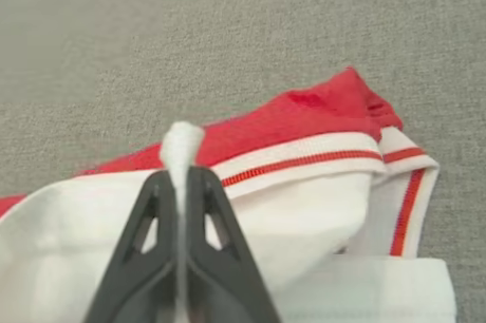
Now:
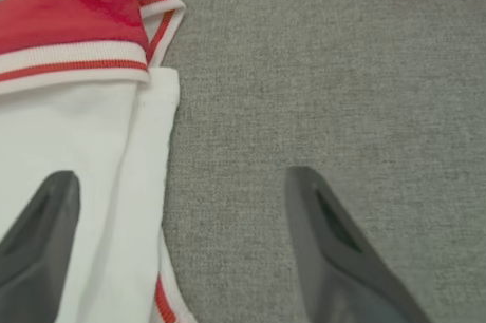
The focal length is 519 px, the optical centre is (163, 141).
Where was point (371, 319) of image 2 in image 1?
on the gripper
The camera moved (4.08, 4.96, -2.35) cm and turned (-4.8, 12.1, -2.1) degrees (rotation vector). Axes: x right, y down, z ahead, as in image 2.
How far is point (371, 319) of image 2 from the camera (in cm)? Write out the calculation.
Match in image 1: it moves with the camera, so can't triangulate
Depth by eye ≈ 7.2 cm
